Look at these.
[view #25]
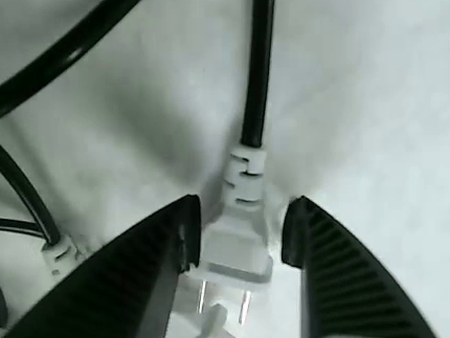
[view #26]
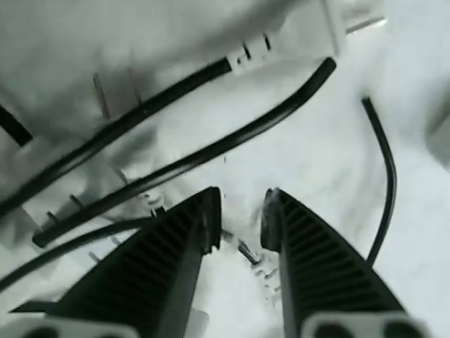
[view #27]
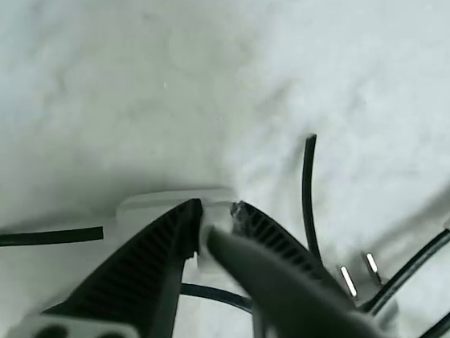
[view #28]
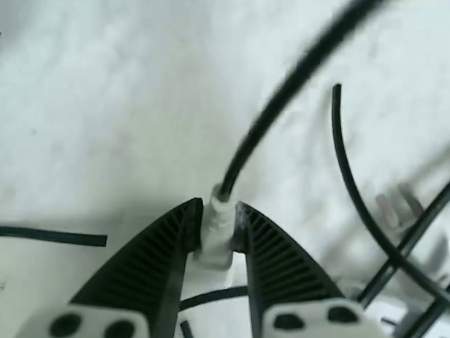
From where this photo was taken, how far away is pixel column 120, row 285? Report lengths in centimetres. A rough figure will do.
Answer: From where the picture was taken, pixel column 120, row 285 is about 9 cm away.
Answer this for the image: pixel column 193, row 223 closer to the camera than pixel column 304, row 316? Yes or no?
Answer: No.
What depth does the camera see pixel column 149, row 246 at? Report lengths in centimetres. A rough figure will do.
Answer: Seen from the camera, pixel column 149, row 246 lies at a depth of 10 cm.
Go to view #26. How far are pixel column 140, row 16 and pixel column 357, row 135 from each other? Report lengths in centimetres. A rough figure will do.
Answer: A string stretched from pixel column 140, row 16 to pixel column 357, row 135 would measure 9 cm.
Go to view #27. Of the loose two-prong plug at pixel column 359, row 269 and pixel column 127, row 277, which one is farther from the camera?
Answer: Comparing pixel column 127, row 277 with the loose two-prong plug at pixel column 359, row 269, the object at greater depth is the loose two-prong plug at pixel column 359, row 269.
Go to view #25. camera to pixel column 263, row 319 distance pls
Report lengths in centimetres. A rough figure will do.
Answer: The range from the camera to pixel column 263, row 319 is 15 cm.
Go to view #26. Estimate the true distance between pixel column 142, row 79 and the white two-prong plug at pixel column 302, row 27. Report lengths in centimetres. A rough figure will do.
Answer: The direct distance between pixel column 142, row 79 and the white two-prong plug at pixel column 302, row 27 works out to 6 cm.
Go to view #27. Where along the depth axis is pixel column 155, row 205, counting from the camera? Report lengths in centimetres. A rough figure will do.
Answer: In camera coordinates, pixel column 155, row 205 has a depth of 14 cm.
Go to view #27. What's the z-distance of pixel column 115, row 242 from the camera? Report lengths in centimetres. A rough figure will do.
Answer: The camera is separated from pixel column 115, row 242 by 15 cm.
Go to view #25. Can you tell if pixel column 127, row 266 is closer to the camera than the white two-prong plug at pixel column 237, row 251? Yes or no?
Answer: Yes.
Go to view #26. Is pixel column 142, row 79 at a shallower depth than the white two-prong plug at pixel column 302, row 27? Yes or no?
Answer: No.
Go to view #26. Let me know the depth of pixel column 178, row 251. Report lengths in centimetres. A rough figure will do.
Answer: Relative to the camera, pixel column 178, row 251 sits at a depth of 11 cm.
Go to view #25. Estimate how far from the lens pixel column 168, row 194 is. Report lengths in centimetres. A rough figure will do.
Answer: Pixel column 168, row 194 appears at a camera distance of 13 cm.
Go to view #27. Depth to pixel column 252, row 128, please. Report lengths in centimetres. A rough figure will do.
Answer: The depth at pixel column 252, row 128 is 14 cm.
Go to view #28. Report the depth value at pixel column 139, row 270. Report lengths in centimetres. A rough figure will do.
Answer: The distance between the lens and pixel column 139, row 270 is 9 cm.
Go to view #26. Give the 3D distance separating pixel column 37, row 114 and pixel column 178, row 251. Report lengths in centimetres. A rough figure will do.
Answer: A string stretched from pixel column 37, row 114 to pixel column 178, row 251 would measure 9 cm.
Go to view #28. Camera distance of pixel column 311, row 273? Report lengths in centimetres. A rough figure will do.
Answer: Looking through the camera, pixel column 311, row 273 is about 9 cm away.
